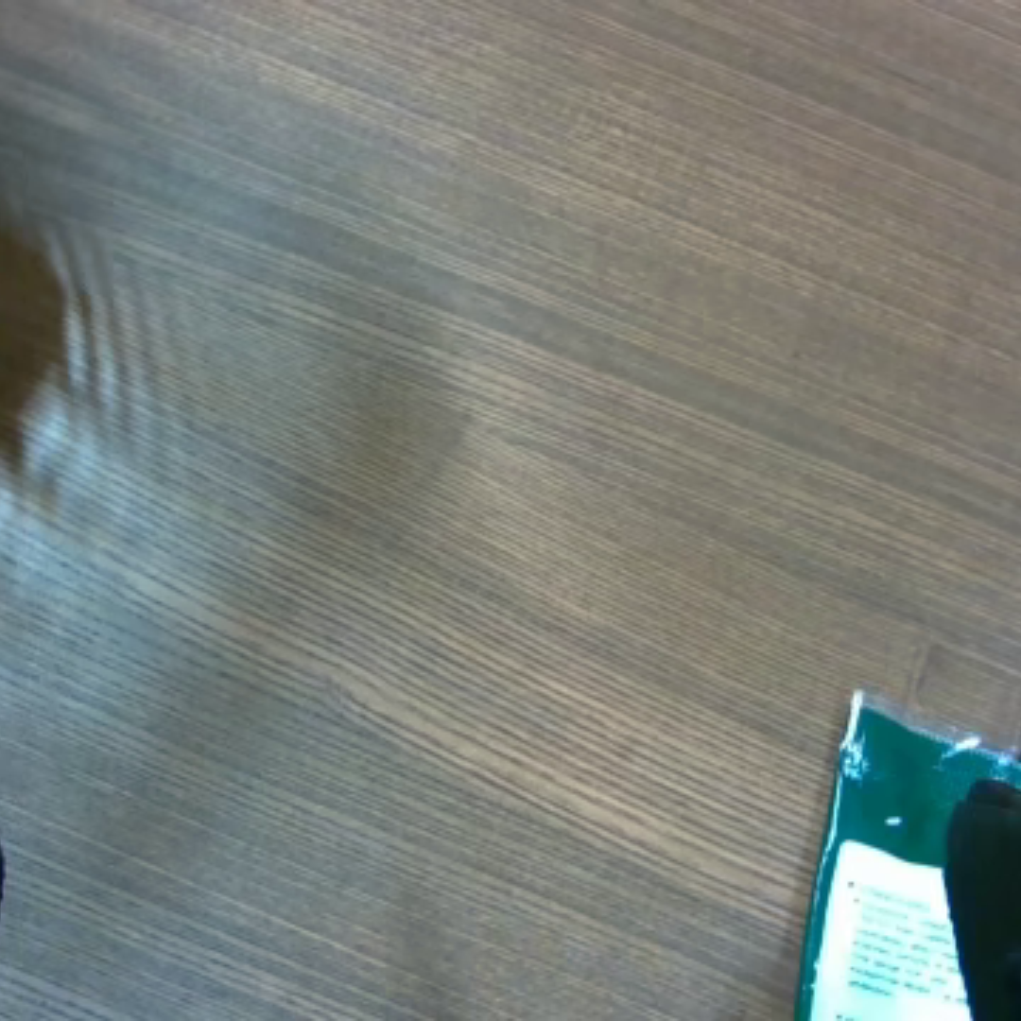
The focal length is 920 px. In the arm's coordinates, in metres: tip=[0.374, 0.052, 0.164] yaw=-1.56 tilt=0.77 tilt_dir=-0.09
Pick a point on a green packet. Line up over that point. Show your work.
Green packet: at (877, 977)
Spot straight below the gripper: (411, 814)
Gap right in the image ~ 0.132 m
Gap up in the image ~ -0.042 m
Image right, in the arm's axes = (cos(yaw), sin(yaw)) = (cos(-1.56), sin(-1.56)) = (0.011, -1.000)
Image up, in the arm's axes = (-sin(yaw), cos(yaw)) = (1.000, 0.011)
Move = gap right * image right + gap up * image up = 0.132 * (0.011, -1.000) + (-0.042) * (1.000, 0.011) = (-0.041, -0.132) m
Target = tip + move = (0.374, 0.052) + (-0.041, -0.132) = (0.333, -0.080) m
Length of the move = sqrt((-0.041)**2 + (-0.132)**2) = 0.138 m
Lined up to begin with (within 0.02 m)? 0.138 >= 0.02, so no
